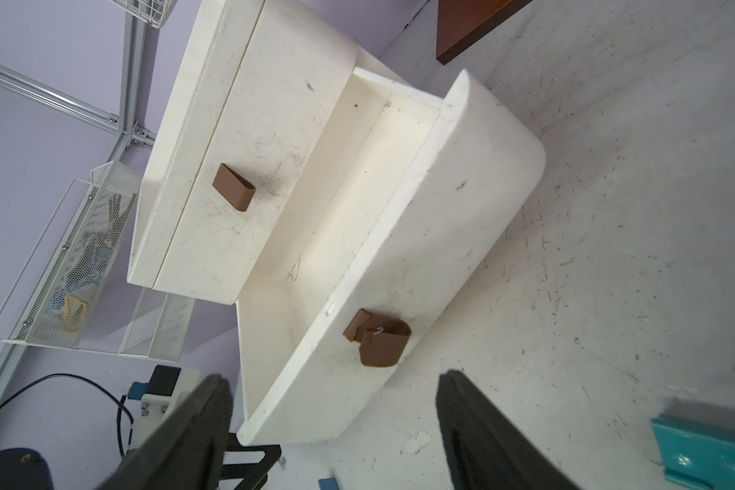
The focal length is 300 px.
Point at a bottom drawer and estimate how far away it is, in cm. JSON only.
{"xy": [420, 176], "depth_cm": 14.9}
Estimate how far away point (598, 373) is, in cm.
18.3
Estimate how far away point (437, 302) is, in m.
0.19
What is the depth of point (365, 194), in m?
0.30
